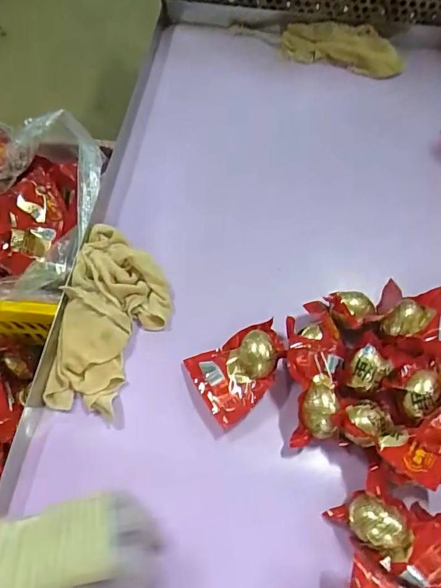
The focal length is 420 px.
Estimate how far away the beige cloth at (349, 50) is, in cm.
74.5
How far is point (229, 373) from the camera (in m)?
0.468
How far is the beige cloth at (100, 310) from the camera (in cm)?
51.0
